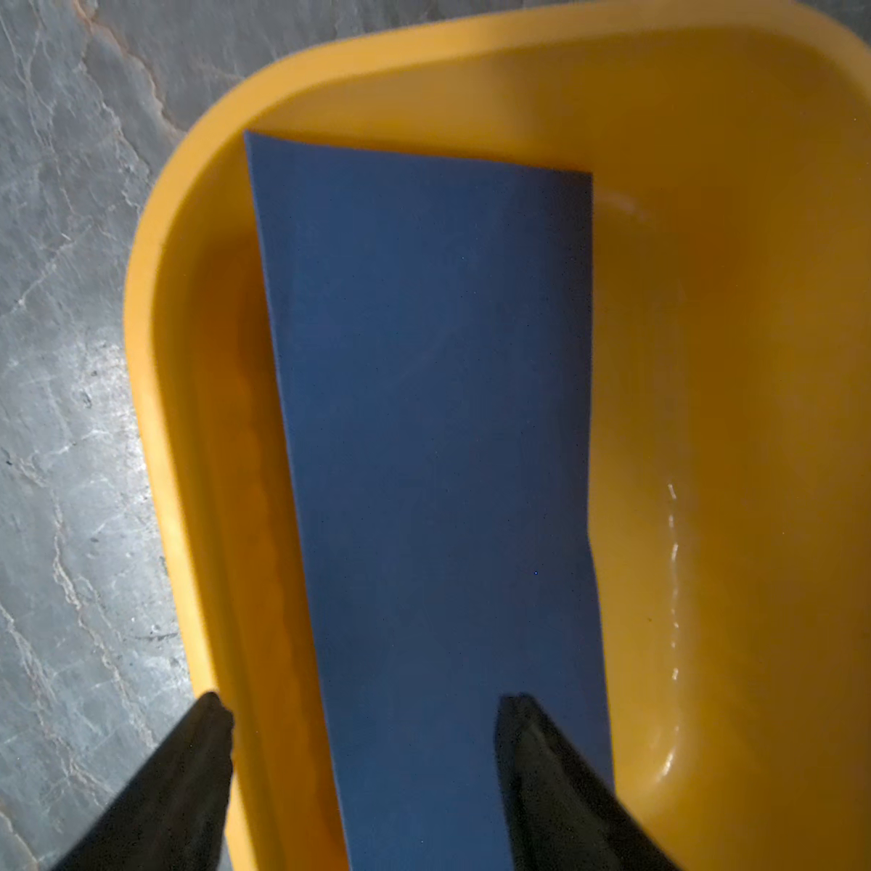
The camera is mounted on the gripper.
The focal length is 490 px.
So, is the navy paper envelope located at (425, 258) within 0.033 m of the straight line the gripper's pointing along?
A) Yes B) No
B)
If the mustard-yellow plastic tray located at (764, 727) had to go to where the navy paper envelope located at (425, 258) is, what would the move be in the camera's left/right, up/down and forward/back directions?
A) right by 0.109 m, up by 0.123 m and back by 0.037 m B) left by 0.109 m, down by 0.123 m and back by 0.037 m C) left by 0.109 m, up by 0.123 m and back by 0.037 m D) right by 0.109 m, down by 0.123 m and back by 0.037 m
C)
